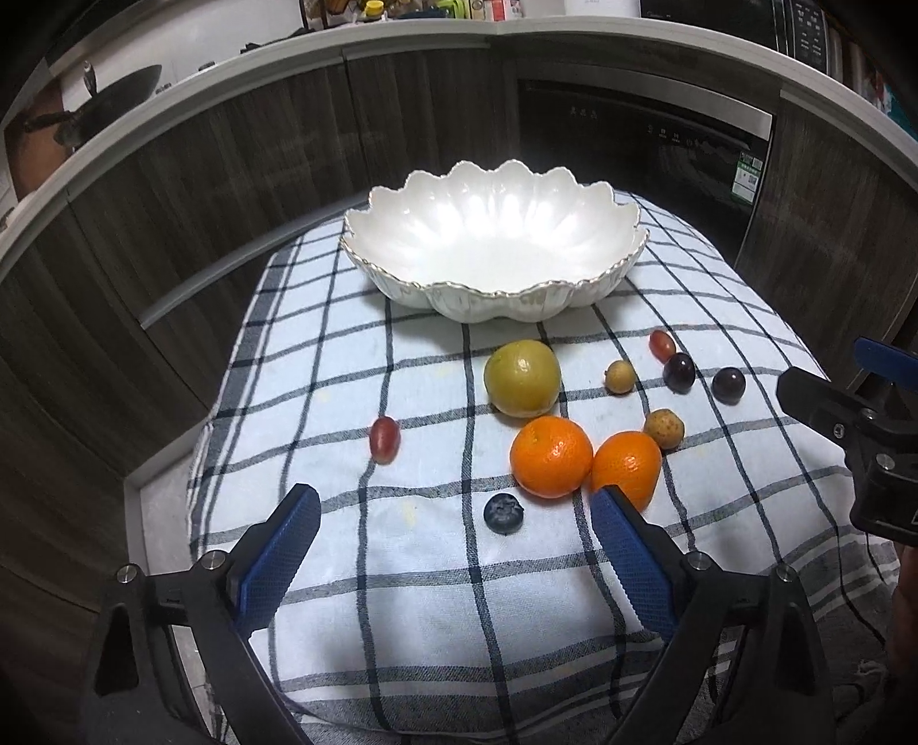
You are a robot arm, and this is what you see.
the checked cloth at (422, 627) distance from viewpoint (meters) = 0.15
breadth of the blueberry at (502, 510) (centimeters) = 2
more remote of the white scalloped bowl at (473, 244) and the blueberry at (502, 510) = white scalloped bowl
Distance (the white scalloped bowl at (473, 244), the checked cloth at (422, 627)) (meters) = 0.36
